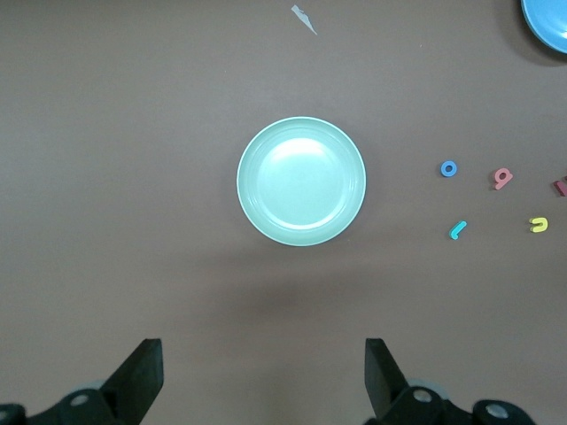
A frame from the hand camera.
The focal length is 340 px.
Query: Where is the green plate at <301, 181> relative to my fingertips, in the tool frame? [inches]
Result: 1.3 inches to the right, then 3.3 inches up, then 15.4 inches forward
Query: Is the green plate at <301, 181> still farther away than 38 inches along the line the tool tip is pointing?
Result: no
